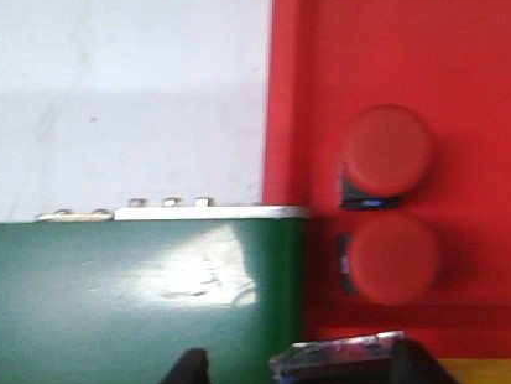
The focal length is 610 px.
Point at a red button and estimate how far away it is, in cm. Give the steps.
Location: (386, 141)
Edge pixels: (387, 105), (387, 196)
Size in the image = 196 - 105 = 91 px
Actual size ~ 3.6 cm
Distance = focal length * actual size / size in the image = 610 * 3.6 / 91 = 24.1 cm
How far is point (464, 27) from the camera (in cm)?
32.5
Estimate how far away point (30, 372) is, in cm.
24.7
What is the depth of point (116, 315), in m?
0.248
